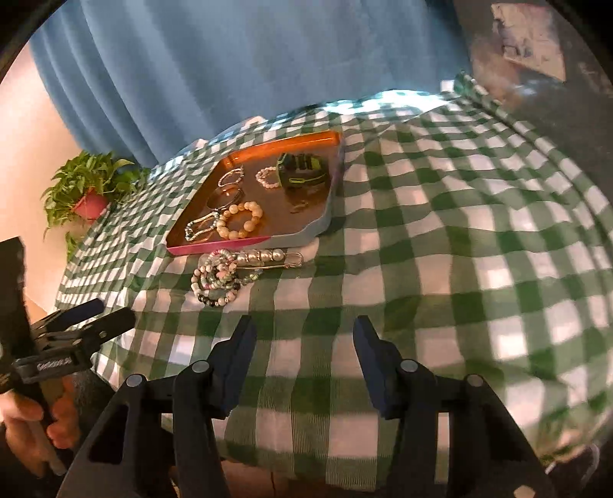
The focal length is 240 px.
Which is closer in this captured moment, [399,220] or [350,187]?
[399,220]

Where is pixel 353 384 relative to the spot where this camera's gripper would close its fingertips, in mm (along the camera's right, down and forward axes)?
(30, 44, 6)

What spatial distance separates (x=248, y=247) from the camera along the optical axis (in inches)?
9.75

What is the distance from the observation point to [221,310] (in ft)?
0.70

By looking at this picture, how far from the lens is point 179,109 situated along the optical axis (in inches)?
20.69

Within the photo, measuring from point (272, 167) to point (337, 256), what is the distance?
22.1cm

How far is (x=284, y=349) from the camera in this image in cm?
16.8

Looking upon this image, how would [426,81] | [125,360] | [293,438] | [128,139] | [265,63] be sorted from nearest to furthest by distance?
[293,438], [125,360], [426,81], [265,63], [128,139]

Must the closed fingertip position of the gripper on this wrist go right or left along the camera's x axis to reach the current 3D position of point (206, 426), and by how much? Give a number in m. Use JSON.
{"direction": "left", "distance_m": 0.027}

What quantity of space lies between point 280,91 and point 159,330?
53.5cm

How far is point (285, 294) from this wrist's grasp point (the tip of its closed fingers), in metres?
0.07

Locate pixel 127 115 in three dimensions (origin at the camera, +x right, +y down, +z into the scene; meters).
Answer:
(-0.579, -0.473, 0.492)

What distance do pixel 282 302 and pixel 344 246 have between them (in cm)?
7.5

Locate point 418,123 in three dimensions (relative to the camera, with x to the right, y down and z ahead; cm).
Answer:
(19.7, -23.6, 32.4)

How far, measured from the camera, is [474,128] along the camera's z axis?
0.911ft

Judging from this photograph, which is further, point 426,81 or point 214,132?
point 214,132

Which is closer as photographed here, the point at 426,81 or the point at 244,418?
the point at 244,418

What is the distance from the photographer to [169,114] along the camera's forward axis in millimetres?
540

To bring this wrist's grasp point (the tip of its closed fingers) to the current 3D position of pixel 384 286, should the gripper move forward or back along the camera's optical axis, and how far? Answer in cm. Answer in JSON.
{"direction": "forward", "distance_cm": 3.5}

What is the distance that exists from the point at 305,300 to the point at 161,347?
6.71 inches

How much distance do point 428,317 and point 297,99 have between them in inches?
20.97

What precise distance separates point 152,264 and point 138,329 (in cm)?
11.1

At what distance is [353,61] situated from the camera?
35.5cm

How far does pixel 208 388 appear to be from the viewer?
0.208ft

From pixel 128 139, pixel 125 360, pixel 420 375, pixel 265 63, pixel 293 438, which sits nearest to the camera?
pixel 420 375

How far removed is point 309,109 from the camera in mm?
507

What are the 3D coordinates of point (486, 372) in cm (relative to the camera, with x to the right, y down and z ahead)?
(12.0, 7.5, 10.8)
